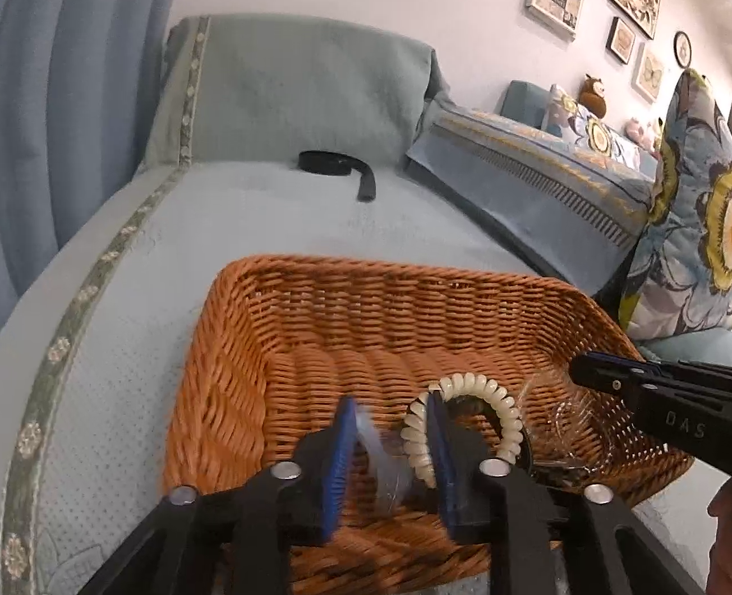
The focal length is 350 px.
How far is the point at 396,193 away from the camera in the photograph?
69.7 cm

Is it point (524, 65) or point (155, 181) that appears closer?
point (155, 181)

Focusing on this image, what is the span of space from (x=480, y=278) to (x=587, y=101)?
5.102ft

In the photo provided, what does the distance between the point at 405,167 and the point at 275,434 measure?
0.926 metres

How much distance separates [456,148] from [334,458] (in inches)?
33.15

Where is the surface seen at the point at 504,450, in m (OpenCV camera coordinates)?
(0.060, 0.067, 0.132)

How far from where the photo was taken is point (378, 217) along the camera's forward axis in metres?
0.531

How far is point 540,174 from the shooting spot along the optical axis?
0.545 m

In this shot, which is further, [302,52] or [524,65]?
[524,65]

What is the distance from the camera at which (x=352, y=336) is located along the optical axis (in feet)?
0.786

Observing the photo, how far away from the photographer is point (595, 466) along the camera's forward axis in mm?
168

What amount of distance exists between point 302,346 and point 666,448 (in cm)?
25.1

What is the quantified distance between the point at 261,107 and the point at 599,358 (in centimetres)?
92.3

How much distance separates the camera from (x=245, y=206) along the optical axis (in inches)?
19.46

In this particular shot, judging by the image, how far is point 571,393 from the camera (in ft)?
0.744

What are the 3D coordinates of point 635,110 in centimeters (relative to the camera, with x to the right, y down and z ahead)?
(145.8, -108.7, 126.0)

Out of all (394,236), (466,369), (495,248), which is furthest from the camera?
(495,248)

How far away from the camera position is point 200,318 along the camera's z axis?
0.160 meters

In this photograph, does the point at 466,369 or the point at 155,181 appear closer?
the point at 466,369

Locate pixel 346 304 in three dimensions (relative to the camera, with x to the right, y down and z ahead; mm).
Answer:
(-13, 4, 234)

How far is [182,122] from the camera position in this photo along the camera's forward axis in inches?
28.61

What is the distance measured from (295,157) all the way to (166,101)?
16.04 inches

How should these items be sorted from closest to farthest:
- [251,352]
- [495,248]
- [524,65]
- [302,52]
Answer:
1. [251,352]
2. [495,248]
3. [302,52]
4. [524,65]
